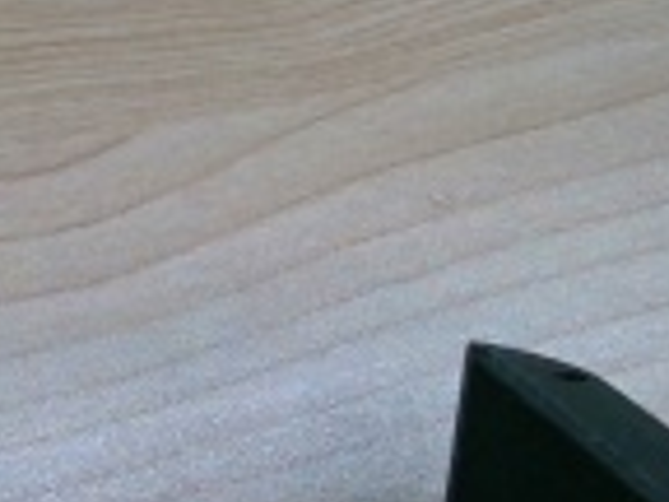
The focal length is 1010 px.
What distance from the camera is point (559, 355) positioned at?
0.130 m

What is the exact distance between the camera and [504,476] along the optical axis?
89mm

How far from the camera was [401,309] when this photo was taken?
129mm

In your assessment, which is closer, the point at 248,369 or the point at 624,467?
the point at 624,467

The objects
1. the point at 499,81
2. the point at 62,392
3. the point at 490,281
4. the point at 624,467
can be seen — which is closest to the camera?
the point at 624,467

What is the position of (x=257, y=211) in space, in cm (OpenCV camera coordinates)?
(-1.0, -0.5, 13.3)

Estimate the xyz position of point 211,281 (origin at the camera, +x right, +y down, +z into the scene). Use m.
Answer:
(-0.015, 0.004, 0.125)

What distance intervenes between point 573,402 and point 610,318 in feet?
0.169

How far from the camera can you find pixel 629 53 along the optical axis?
16.4 centimetres

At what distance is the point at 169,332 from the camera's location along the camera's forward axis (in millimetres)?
119

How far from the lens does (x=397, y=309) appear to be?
0.423ft

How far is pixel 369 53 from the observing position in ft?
0.506

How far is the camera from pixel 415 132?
0.147 m

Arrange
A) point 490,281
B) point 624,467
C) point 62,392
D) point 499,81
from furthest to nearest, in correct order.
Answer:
point 499,81 > point 490,281 > point 62,392 > point 624,467

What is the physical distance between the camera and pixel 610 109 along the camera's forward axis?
0.157 meters

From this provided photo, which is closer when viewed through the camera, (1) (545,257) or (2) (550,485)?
(2) (550,485)

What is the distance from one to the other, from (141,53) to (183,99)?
1.0 cm

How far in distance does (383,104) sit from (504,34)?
0.079 ft

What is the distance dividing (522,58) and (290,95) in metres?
0.035

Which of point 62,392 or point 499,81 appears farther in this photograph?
point 499,81

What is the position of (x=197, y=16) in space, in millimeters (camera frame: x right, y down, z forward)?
(-20, -34, 152)
